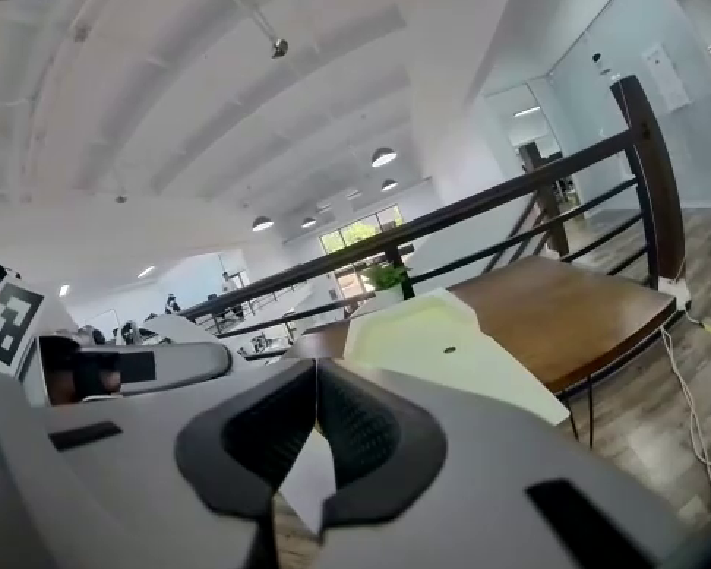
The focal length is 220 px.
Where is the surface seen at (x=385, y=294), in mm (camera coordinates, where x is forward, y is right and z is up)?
(796, 106, -37)

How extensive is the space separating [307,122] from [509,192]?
404.7 cm

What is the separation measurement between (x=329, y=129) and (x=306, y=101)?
990 mm

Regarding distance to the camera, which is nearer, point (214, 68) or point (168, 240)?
point (214, 68)

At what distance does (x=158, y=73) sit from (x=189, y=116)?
0.953 meters

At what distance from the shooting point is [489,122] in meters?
2.556

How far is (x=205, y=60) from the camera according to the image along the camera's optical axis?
4.664ft

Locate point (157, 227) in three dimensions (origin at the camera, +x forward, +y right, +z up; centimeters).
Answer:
(338.2, -407.1, 108.4)

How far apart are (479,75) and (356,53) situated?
1829 millimetres

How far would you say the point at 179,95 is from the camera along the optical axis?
1688 millimetres

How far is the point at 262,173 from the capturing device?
440.3cm

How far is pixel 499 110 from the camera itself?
247.6 cm

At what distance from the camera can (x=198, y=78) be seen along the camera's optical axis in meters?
1.606

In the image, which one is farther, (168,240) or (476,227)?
(168,240)

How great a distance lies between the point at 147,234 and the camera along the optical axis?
3.231 meters

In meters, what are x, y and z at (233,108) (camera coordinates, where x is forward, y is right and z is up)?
(2.436, -1.809, 2.694)

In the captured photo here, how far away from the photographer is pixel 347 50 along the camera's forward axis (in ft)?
7.102

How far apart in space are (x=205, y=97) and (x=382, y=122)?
3.600 m

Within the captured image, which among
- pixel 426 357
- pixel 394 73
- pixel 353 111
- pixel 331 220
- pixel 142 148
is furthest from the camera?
pixel 331 220

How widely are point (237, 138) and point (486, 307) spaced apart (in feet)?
14.325

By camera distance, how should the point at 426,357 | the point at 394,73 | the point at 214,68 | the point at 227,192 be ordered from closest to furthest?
1. the point at 426,357
2. the point at 214,68
3. the point at 394,73
4. the point at 227,192

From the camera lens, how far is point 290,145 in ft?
12.817

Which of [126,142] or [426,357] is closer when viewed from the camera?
[426,357]
